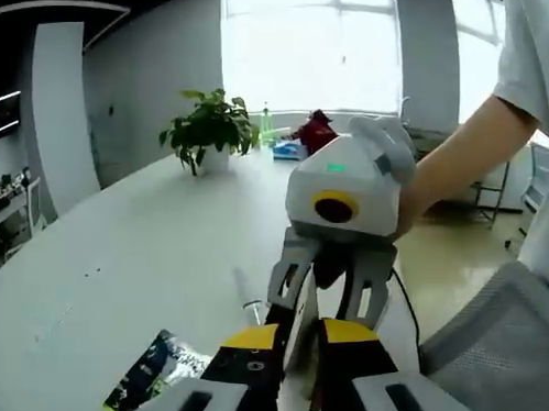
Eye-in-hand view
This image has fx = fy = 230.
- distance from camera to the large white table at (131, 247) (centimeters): 47
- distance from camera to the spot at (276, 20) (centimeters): 178
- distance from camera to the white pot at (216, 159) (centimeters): 87
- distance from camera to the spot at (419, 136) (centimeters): 163
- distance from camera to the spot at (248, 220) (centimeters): 56
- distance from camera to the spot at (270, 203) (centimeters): 63
